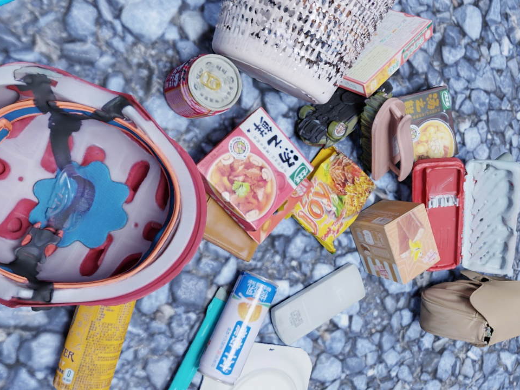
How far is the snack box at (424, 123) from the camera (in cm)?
78.5
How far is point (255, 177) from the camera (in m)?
0.58
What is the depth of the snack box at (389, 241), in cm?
73.5
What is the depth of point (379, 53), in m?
0.69
